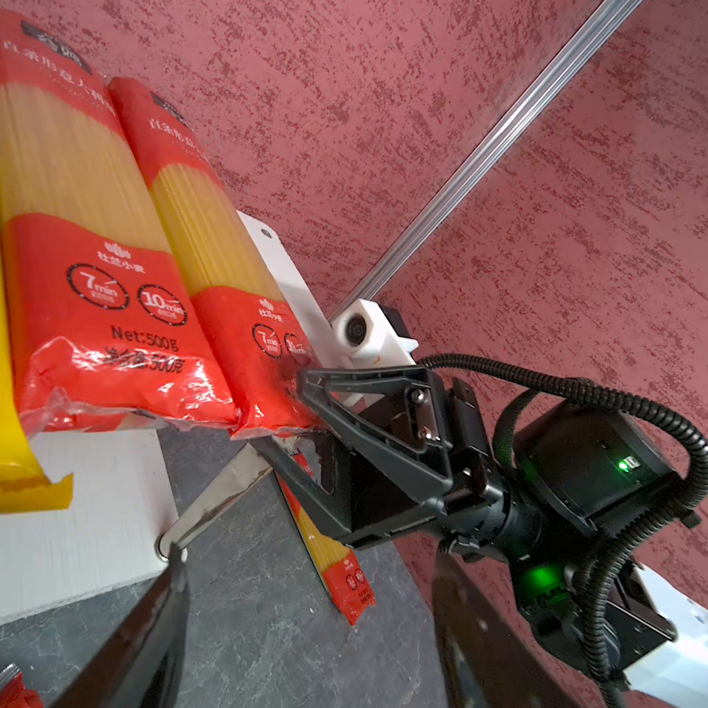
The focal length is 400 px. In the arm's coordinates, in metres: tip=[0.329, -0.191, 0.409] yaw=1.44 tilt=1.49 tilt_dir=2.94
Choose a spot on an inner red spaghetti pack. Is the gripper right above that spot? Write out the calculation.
Inner red spaghetti pack: at (250, 325)
Spot straight below the gripper: (239, 634)
Error right in the image: about -0.019 m (measured parallel to the ground, though from here the point appears right of the landing spot)
Error up in the image: about 0.127 m
Image right, in the arm's axes = (cos(yaw), sin(yaw)) = (cos(1.44), sin(1.44)) = (0.130, 0.991)
Image up, in the arm's axes = (-sin(yaw), cos(yaw)) = (-0.991, 0.130)
Move = error right * image right + error up * image up = -0.019 * (0.130, 0.991) + 0.127 * (-0.991, 0.130) = (-0.128, -0.002) m
Goal = tip + move = (0.329, -0.191) + (-0.128, -0.002) = (0.201, -0.193) m
Distance to move = sqrt((-0.128)^2 + (-0.002)^2) = 0.128 m
Lined up (within 0.02 m)? 0.128 >= 0.02, so no
